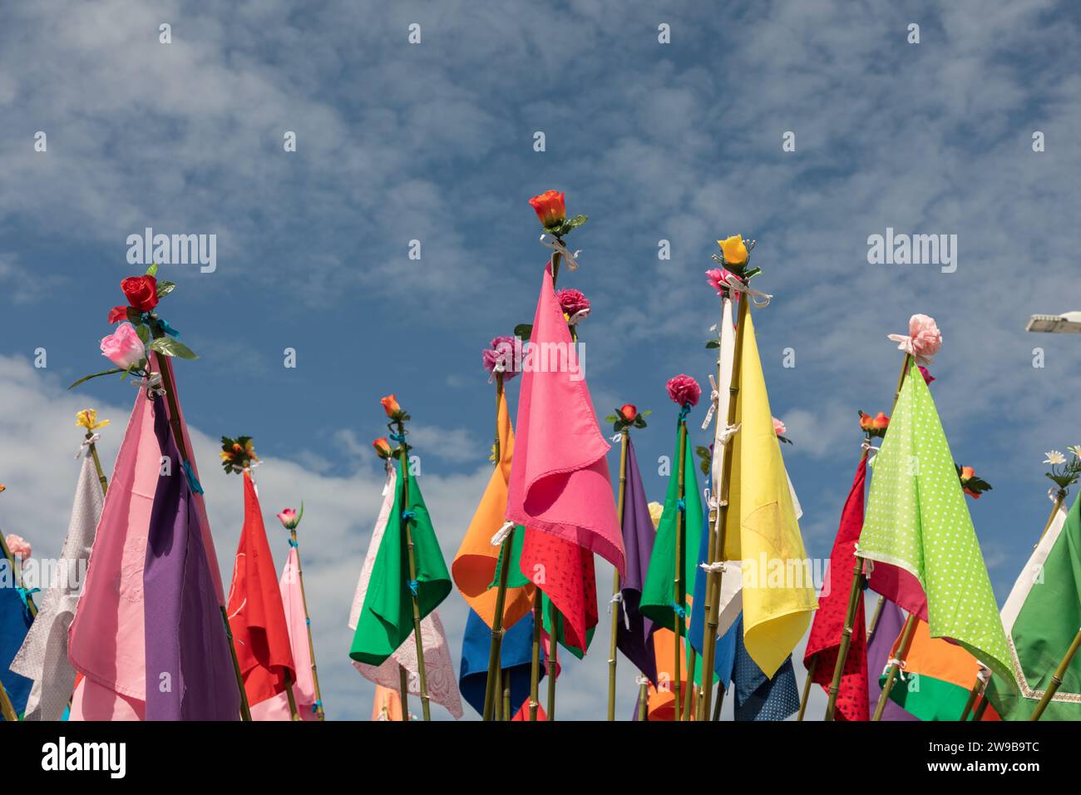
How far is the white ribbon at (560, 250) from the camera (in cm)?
564.1
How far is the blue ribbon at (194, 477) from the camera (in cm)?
497.7
